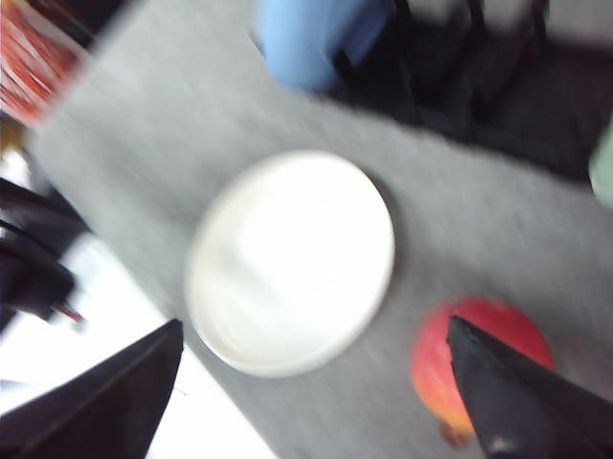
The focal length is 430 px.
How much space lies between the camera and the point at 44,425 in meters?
0.072

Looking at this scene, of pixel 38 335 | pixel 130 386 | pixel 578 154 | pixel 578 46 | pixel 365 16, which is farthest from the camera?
pixel 38 335

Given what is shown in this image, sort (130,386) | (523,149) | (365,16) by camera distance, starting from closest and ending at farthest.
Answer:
(130,386)
(523,149)
(365,16)

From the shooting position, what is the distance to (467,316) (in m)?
0.258

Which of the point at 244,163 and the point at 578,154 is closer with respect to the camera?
the point at 578,154

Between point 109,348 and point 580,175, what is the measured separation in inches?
18.87

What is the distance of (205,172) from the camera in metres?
0.507

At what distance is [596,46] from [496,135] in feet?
0.368

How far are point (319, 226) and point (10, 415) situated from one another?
0.335 meters

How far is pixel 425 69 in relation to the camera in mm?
364

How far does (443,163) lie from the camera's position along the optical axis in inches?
14.66

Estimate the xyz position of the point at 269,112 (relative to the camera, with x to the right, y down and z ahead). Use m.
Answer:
(-0.052, -0.134, 0.500)

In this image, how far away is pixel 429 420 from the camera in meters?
0.302

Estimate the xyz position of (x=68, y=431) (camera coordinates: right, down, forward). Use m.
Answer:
(-0.042, 0.035, 0.074)

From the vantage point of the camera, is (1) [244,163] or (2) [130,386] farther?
(1) [244,163]

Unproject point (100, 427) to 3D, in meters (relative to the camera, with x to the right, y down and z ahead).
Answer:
(-0.041, 0.038, 0.083)

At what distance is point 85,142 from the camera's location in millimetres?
655

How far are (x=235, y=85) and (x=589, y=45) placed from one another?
380 mm

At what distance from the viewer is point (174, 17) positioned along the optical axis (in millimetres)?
689

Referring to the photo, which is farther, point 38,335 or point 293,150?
point 38,335

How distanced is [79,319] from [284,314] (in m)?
0.295

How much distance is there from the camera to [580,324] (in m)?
0.282

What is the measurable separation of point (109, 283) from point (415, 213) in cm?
37.1
